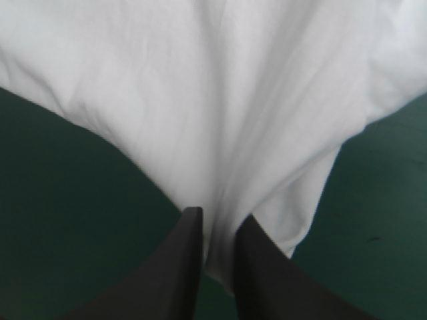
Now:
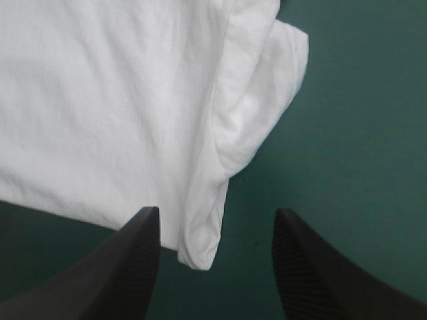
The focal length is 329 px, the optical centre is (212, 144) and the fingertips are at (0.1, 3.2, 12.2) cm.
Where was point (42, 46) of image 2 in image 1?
out of view
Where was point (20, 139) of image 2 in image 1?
out of view
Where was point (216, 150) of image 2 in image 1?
[369, 65]
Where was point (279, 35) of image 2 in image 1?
out of view
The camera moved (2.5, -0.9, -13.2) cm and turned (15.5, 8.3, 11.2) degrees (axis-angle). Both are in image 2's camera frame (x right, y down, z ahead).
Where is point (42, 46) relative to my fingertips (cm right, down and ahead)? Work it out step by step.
Match in image 1: out of view, so can't triangulate
Estimated depth: about 29.3 cm
Right of the camera = (x - centre x) * depth / focal length = (42 - 212) * 29.3 / 329 = -15.1 cm
Down from the camera = (y - centre y) * depth / focal length = (46 - 144) * 29.3 / 329 = -8.7 cm
Offset = (right, down, depth) - fingertips = (-15.1, -8.7, 29.3) - (0.1, 3.2, 12.2) = (-15.2, -11.9, 17.1) cm
Between the fingers? no
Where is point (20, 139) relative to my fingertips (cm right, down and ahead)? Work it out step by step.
Match in image 1: out of view, so can't triangulate
Estimated depth: about 29.3 cm
Right of the camera: about -16.9 cm
Down from the camera: about -0.4 cm
Offset = (right, down, depth) - fingertips = (-16.9, -0.4, 29.3) - (0.1, 3.2, 12.2) = (-17.0, -3.6, 17.1) cm
Between the fingers? no
